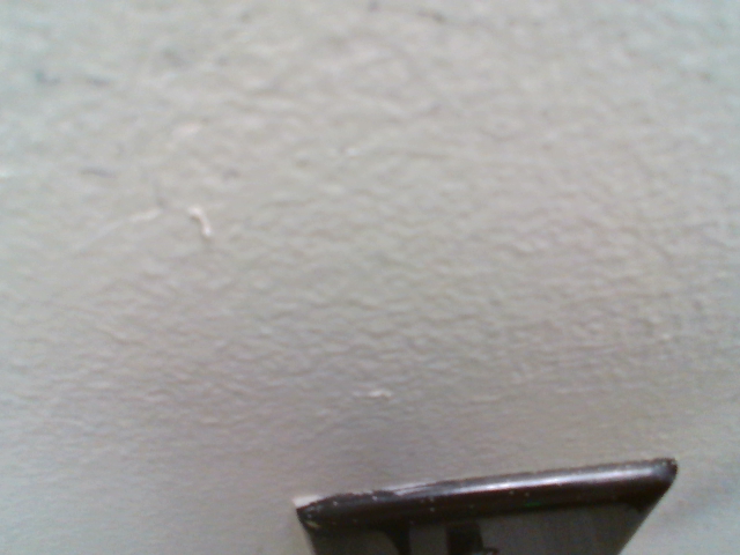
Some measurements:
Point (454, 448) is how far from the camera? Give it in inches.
4.6 inches
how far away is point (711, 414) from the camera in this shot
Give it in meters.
0.116 meters
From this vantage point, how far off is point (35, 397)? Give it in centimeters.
9.0 centimeters
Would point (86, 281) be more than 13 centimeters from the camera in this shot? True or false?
false
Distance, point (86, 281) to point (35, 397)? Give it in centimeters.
2.6 centimeters
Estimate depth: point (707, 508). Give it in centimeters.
15.3 centimeters
